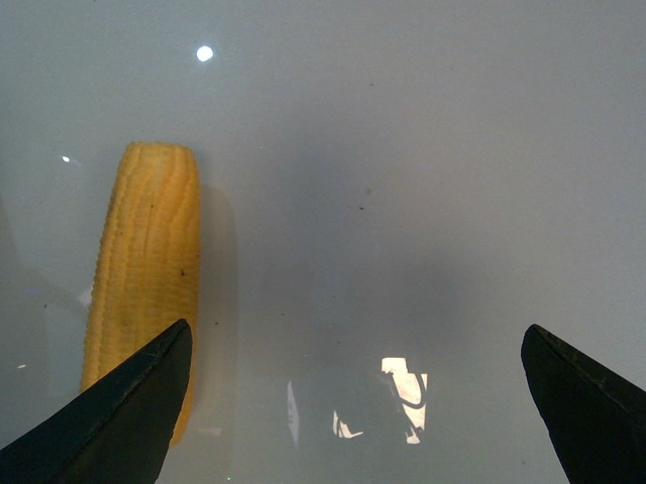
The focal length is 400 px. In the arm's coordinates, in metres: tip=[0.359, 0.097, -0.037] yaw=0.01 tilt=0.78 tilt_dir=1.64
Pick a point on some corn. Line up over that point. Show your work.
Corn: at (146, 277)
Spot straight below the gripper: (347, 345)
Offset right in the picture ≈ -0.096 m
Offset up in the picture ≈ 0.029 m
Picture right, in the arm's axes = (cos(yaw), sin(yaw)) = (cos(0.01), sin(0.01)) = (1.000, 0.010)
Picture up, in the arm's axes = (-sin(yaw), cos(yaw)) = (-0.010, 1.000)
Move = offset right · picture right + offset up · picture up = -0.096 · (1.000, 0.010) + 0.029 · (-0.010, 1.000) = (-0.096, 0.028) m
New position = tip + move = (0.359, 0.097) + (-0.096, 0.028) = (0.263, 0.125) m
Distance to move = √((-0.096)² + 0.028²) = 0.100 m
Already lined up (within 0.02 m)? 0.100 ≥ 0.02, so no
